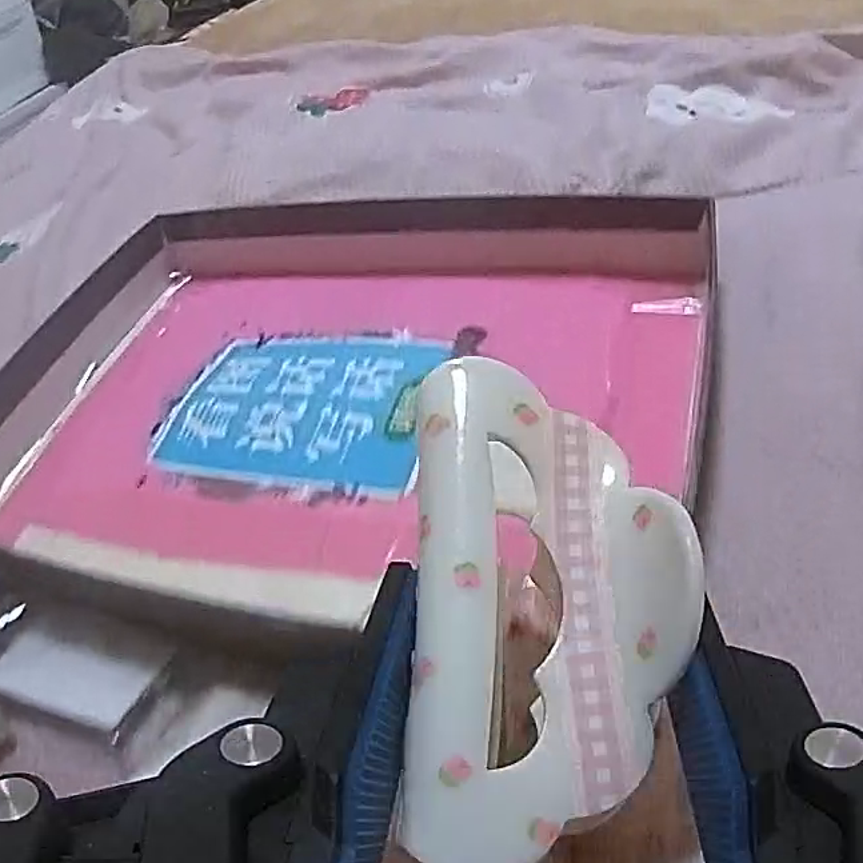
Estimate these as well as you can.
Question: Before I do anything, I need to know how wide the white clip is. Use centimetres. No need to be exact.
Answer: 4 centimetres

Question: Estimate the distance from the camera to the white clip. Use centimetres. No need to be exact.
Answer: 12 centimetres

